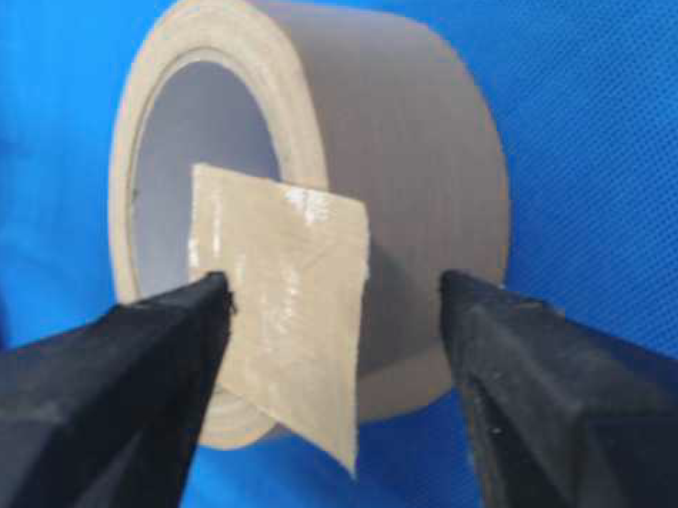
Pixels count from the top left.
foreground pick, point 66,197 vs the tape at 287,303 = the tape at 287,303
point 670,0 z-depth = 0.149 metres
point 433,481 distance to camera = 0.199 metres
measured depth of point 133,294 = 0.230 metres
